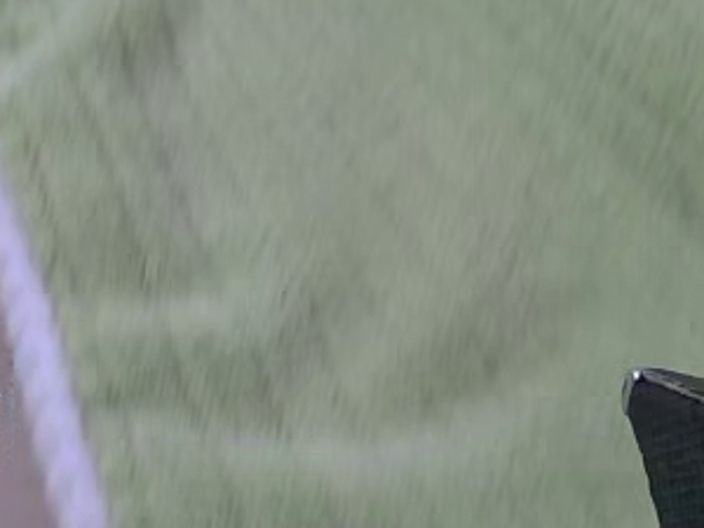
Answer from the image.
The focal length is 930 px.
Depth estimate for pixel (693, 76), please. 19.3 cm
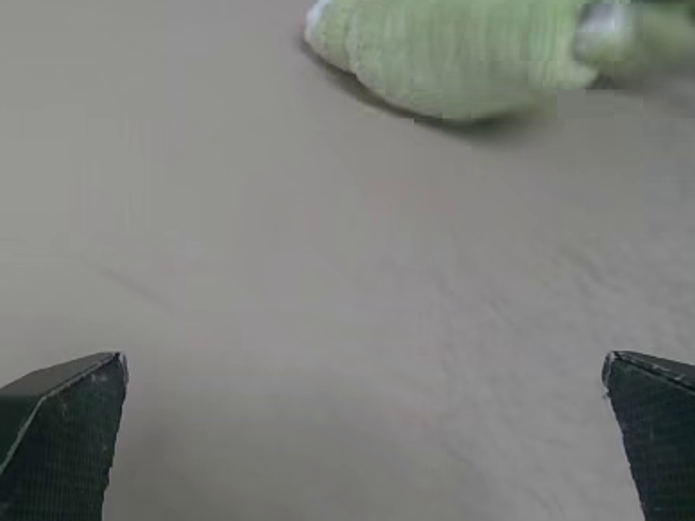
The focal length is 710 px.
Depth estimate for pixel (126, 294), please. 18.1 cm
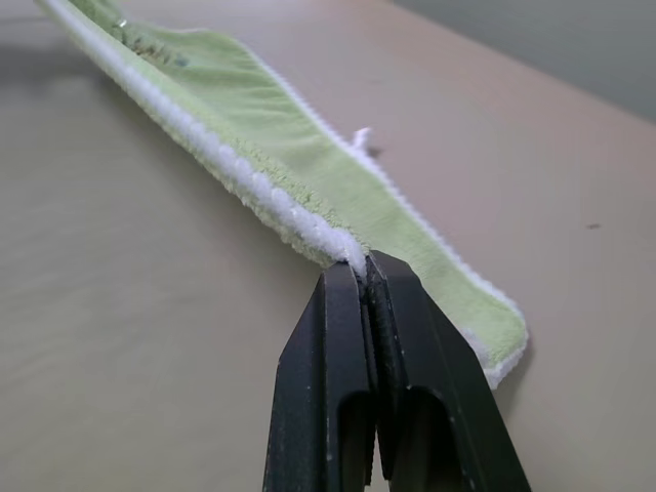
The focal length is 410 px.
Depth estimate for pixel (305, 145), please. 27.9 cm
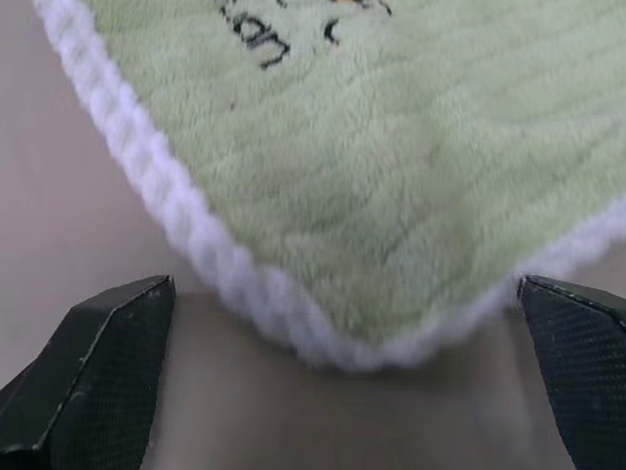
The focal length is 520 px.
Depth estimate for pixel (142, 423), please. 8.1 cm
